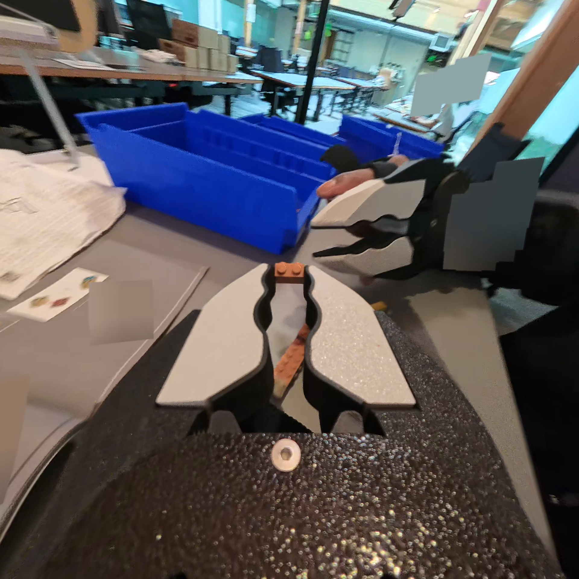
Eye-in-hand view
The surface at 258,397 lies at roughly 7.2 centimeters from the camera.
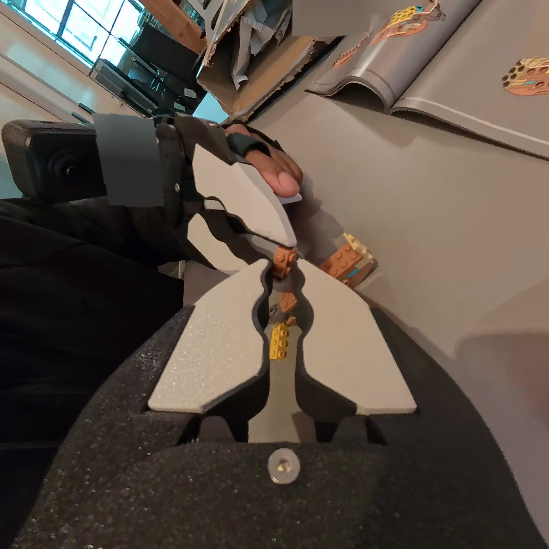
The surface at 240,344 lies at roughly 7.9 centimeters from the camera.
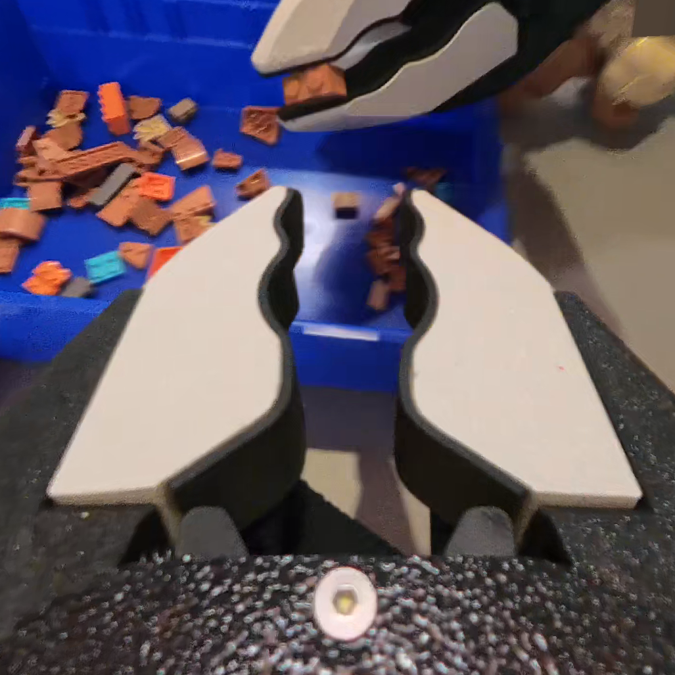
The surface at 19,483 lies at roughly 6.8 centimeters from the camera.
